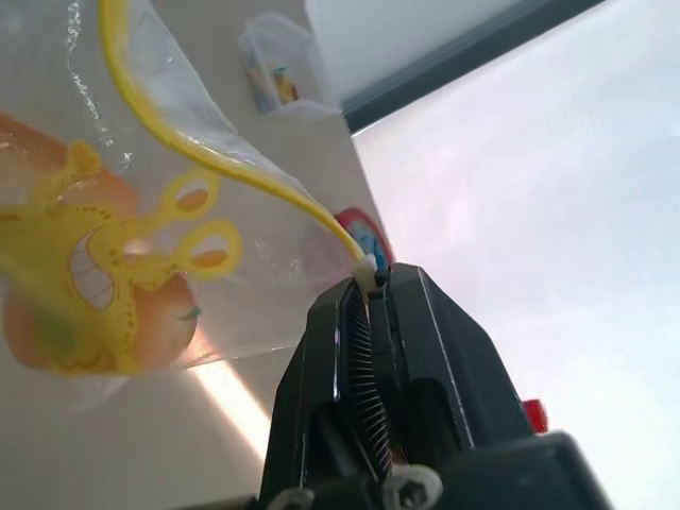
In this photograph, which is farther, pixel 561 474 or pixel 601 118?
pixel 601 118

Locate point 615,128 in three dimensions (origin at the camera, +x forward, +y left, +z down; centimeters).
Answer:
(71.6, -48.5, -22.1)

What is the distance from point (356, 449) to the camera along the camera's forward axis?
6.4 cm

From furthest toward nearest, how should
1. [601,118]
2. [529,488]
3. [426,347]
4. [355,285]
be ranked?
[601,118]
[355,285]
[426,347]
[529,488]

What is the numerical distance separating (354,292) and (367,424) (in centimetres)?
3.0

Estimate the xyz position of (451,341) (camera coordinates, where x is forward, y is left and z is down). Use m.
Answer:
(0.065, -0.018, 0.013)

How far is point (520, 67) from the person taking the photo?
2.557 feet

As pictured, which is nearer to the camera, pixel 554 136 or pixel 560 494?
pixel 560 494

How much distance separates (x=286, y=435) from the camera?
0.063m

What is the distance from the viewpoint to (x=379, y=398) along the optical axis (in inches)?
2.81

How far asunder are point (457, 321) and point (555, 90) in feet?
2.745

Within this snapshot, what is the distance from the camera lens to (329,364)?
68mm

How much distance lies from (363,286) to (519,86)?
0.836 meters

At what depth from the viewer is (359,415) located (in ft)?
0.214

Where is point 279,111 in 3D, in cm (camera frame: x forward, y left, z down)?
(45.3, 6.0, -15.7)

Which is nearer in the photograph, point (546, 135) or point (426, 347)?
point (426, 347)

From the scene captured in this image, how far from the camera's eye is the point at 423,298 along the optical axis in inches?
2.88

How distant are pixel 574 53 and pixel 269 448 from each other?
883 mm

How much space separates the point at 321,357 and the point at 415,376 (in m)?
0.017

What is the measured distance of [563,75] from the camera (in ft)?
2.429

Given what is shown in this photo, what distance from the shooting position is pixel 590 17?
2.342ft

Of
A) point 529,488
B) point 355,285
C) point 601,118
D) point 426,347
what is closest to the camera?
point 529,488
